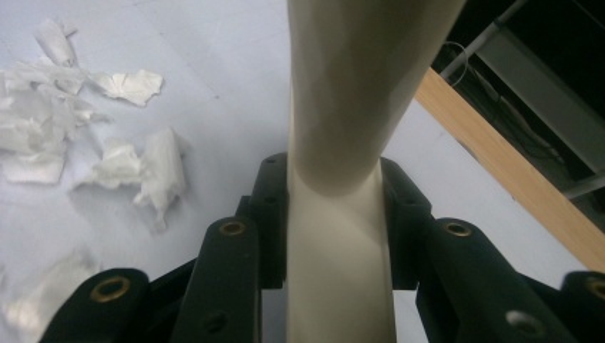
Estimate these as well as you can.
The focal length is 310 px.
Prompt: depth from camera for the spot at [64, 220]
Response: approx. 13.6 cm

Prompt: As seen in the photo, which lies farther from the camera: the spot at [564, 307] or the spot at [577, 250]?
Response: the spot at [577, 250]

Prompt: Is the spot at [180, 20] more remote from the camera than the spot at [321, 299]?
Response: yes

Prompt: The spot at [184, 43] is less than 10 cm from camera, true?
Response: no

